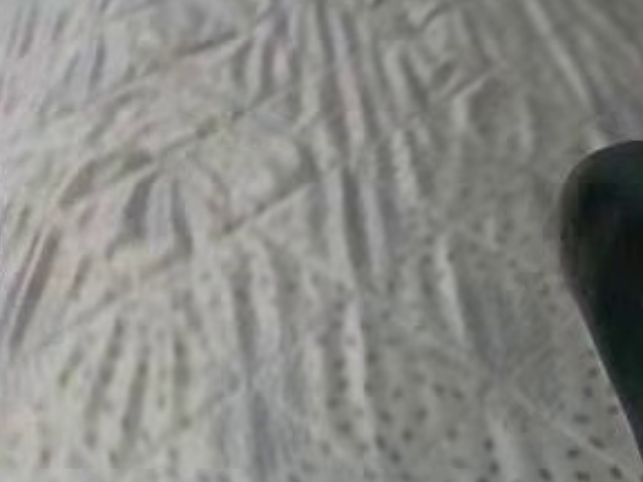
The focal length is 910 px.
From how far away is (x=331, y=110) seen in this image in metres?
0.700

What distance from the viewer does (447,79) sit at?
743 millimetres

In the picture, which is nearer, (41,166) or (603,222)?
(603,222)

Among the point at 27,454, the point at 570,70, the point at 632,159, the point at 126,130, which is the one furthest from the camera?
the point at 570,70

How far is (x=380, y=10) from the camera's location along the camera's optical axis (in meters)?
0.818

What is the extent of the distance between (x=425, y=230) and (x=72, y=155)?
254mm

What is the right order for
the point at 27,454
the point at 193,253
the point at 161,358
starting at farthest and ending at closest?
the point at 193,253 > the point at 161,358 > the point at 27,454

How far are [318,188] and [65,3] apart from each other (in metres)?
0.334

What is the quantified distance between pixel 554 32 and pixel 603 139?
0.515 feet

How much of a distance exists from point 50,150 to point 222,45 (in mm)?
190

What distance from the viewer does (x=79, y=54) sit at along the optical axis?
2.413 feet

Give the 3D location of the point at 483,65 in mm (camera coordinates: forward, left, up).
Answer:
(764, -134, 146)

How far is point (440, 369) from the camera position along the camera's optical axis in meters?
0.526

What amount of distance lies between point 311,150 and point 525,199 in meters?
0.153

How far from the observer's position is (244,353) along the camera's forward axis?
1.708ft

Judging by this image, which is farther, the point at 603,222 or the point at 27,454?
the point at 27,454

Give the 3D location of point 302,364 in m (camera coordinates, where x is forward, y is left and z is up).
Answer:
(0.519, 0.012, -0.068)

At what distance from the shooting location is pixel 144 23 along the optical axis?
77.7cm

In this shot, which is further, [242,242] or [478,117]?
[478,117]

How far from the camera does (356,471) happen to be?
0.473m

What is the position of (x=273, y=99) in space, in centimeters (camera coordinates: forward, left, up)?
(70.8, 3.8, 11.1)

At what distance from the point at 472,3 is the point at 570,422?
0.457 metres

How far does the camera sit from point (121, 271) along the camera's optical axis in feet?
1.836
